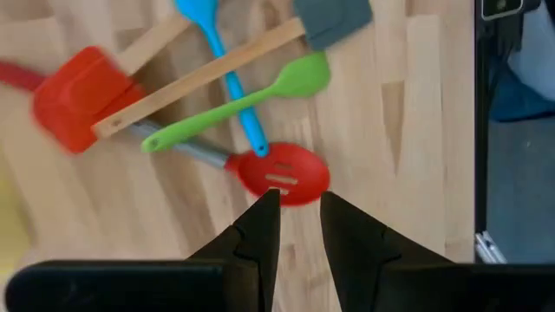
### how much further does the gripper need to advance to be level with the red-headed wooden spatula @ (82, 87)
~146 mm

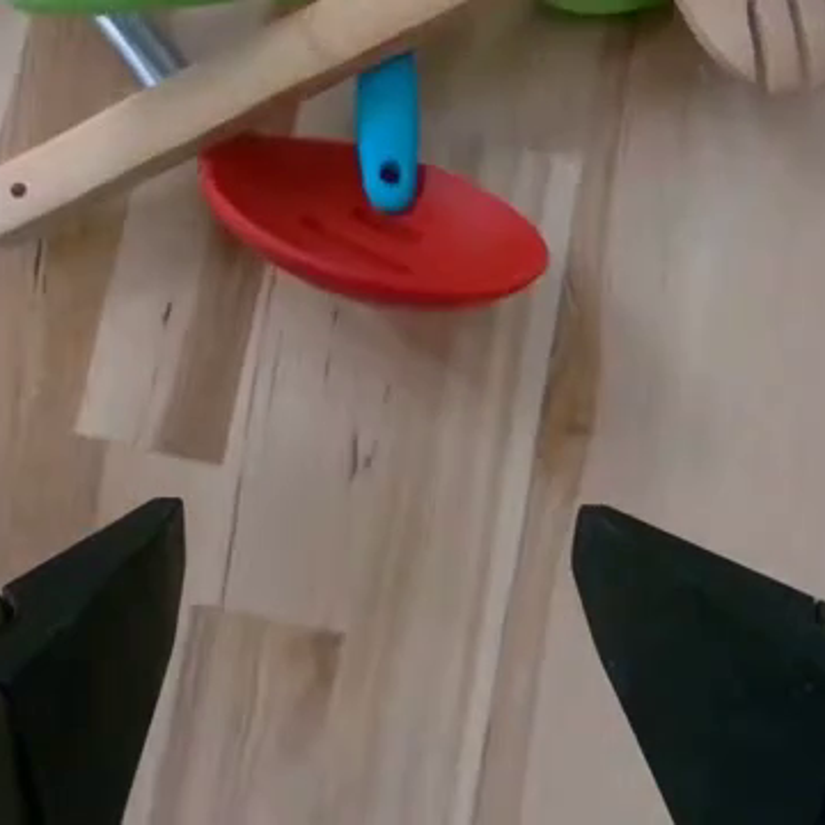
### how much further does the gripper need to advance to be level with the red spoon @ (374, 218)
~121 mm

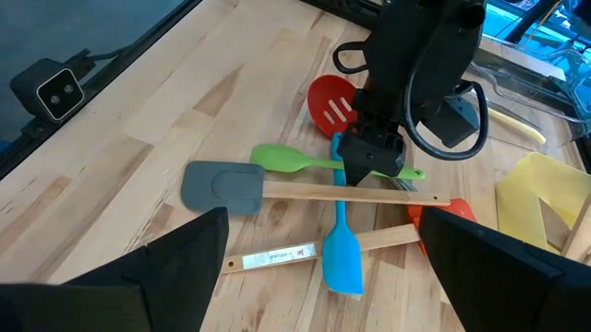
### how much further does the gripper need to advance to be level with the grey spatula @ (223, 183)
~201 mm

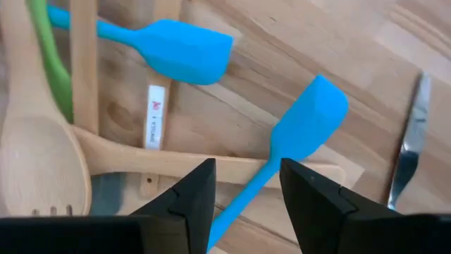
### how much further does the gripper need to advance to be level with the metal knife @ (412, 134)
~74 mm

